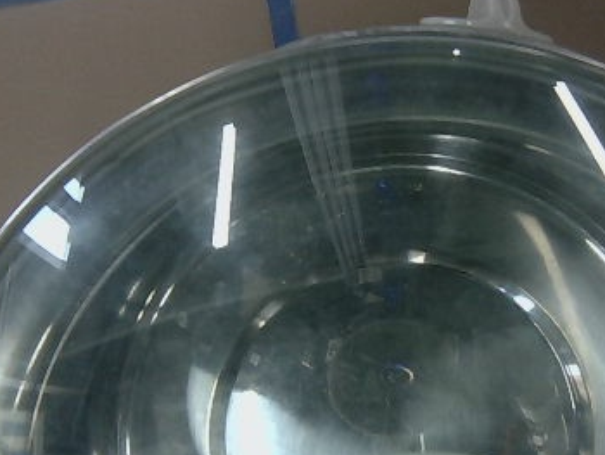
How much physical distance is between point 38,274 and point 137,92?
13.1 cm

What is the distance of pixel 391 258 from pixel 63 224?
0.11m

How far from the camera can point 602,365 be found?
257 millimetres

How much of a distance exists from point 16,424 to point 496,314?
0.16 meters

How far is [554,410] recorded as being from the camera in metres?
0.27

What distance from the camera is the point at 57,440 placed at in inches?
9.19

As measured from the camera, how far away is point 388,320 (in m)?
0.28

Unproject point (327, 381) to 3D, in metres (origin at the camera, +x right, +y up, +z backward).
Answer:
(0.009, -0.054, -0.280)

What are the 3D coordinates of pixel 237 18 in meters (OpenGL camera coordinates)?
(-0.024, 0.080, -0.316)

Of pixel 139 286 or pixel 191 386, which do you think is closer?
pixel 139 286

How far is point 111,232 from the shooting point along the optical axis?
0.22 metres

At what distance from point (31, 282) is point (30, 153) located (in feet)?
0.43

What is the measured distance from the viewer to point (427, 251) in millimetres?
270

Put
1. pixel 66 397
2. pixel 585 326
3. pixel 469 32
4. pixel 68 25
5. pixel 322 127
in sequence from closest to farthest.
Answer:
pixel 469 32 < pixel 322 127 < pixel 66 397 < pixel 585 326 < pixel 68 25

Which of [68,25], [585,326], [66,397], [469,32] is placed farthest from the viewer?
[68,25]

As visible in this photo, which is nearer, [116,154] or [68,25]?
[116,154]

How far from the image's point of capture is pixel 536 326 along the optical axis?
26.9cm

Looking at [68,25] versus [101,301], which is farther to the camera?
[68,25]

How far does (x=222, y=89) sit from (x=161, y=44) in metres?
0.14

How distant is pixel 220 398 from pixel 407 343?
0.07m

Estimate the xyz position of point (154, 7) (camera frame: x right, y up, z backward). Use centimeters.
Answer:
(-5.6, 8.4, -31.9)

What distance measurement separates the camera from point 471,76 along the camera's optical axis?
191 mm

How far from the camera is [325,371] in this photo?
28.0cm
